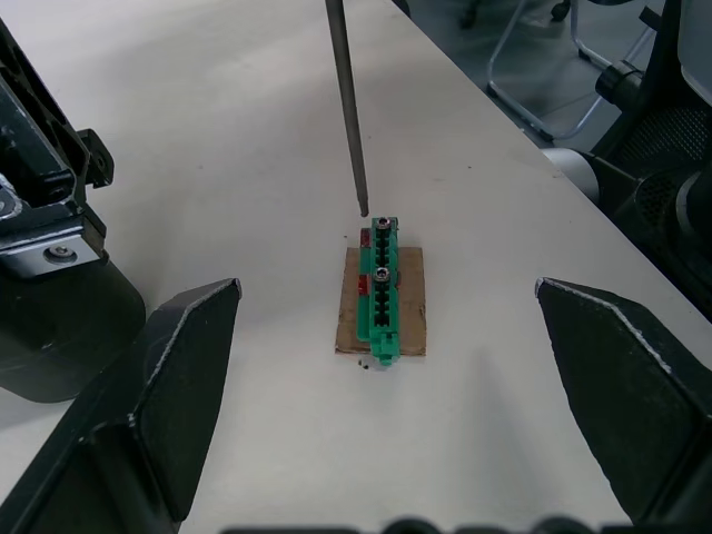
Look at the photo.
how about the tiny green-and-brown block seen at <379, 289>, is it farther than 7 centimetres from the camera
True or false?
True
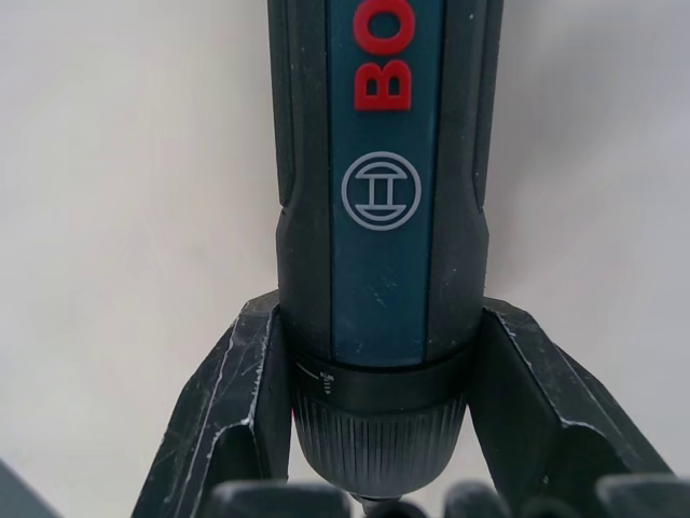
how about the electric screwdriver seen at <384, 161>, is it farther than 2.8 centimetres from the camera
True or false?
True
